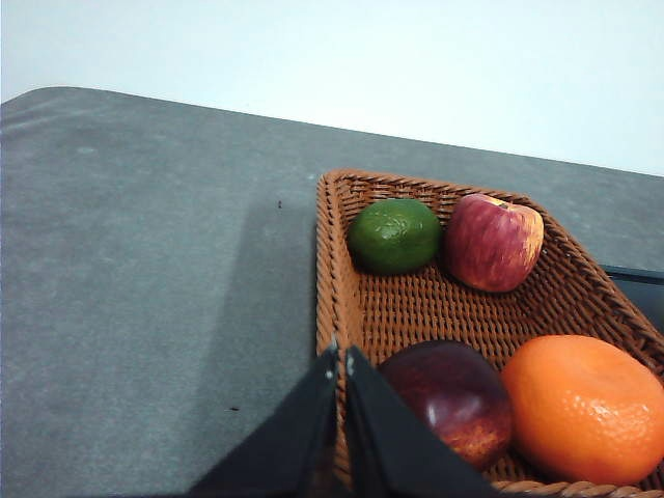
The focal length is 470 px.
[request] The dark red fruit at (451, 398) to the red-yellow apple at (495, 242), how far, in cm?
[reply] I'd say 16.7 centimetres.
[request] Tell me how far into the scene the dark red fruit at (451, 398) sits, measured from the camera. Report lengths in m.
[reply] Estimated at 0.197 metres.
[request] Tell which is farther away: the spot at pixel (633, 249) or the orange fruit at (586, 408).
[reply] I'd go with the spot at pixel (633, 249).
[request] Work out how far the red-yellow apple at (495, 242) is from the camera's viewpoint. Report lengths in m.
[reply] Maybe 0.336 metres.
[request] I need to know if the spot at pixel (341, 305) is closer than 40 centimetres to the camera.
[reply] Yes.
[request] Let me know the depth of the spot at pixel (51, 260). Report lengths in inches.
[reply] Roughly 13.2 inches from the viewpoint.
